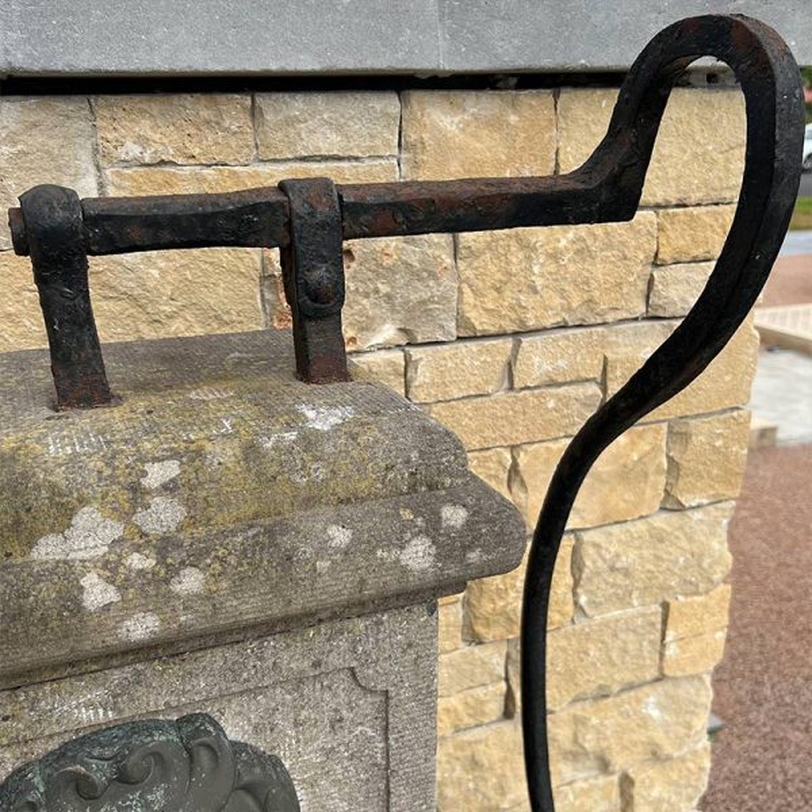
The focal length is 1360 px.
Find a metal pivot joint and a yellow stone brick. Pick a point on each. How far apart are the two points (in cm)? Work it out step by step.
Metal pivot joint: at (64, 294), depth ~ 109.8 cm
Yellow stone brick: at (240, 175), depth ~ 168.6 cm
Gap across the image ~ 20.8 cm
Depth gap = 168.6 - 109.8 = 58.8 cm
Straight-line distance = sqrt(gap across the image**2 + depth gap**2) = sqrt(20.8**2 + 58.8**2) = 62.4 cm
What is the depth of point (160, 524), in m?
1.053
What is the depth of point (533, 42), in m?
1.695
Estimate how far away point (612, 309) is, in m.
1.962
